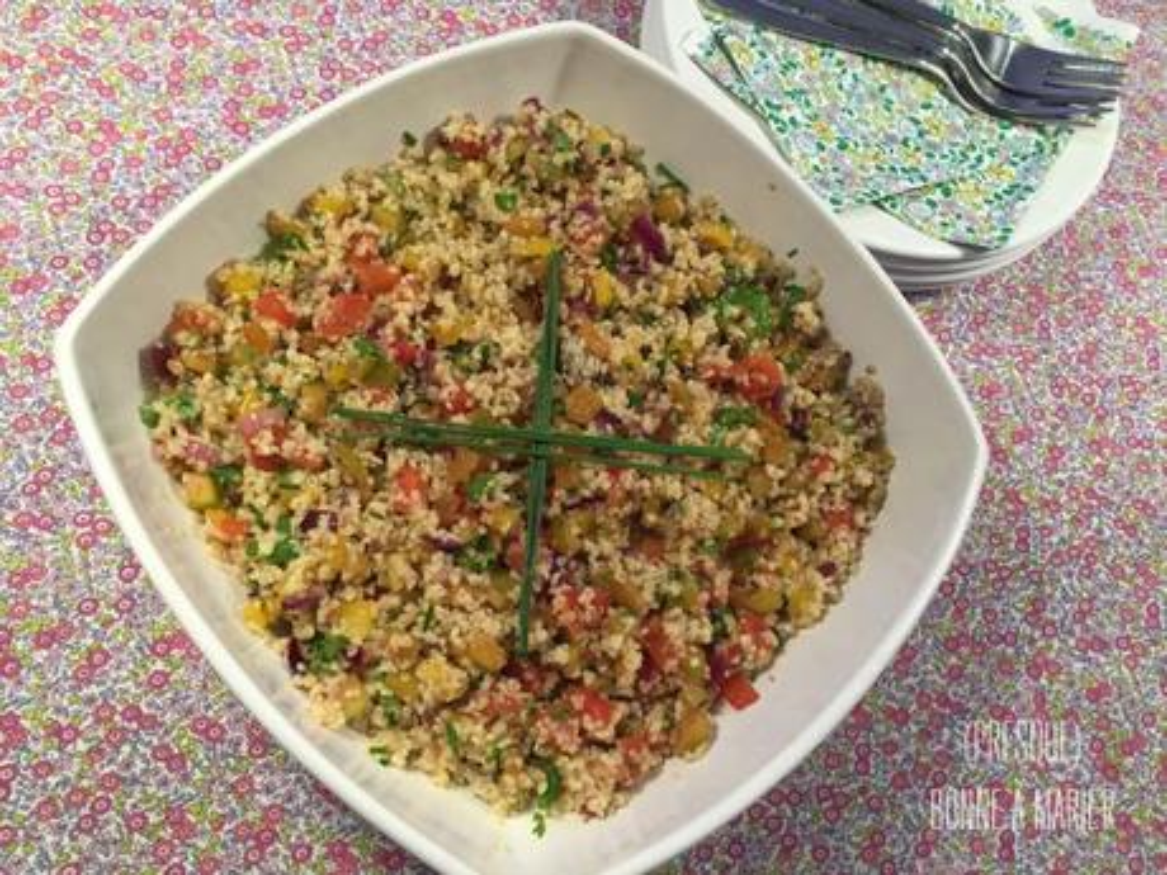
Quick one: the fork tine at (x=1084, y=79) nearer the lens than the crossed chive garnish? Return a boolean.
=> false
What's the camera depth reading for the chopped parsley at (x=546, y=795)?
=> 47.2 cm
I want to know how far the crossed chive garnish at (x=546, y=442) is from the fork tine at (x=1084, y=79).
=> 26.6 cm
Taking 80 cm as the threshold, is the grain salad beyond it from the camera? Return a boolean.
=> false
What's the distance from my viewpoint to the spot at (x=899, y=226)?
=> 58.5 cm
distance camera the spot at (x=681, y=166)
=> 54.9 cm
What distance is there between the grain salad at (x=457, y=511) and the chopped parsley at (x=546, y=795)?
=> 8.0 cm
